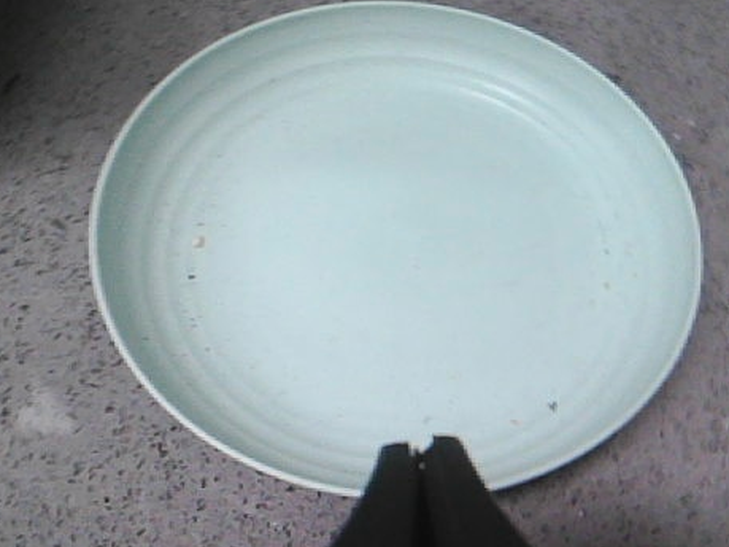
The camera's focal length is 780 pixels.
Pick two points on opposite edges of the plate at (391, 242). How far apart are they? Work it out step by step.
True span ≈ 19.7 cm
Edge pixels: (89, 260), (698, 233)
Span in pixels = sqrt((698 - 89)^2 + (260 - 233)^2) = 610 px
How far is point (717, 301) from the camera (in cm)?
28.6
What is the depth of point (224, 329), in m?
0.258
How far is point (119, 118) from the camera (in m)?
0.304
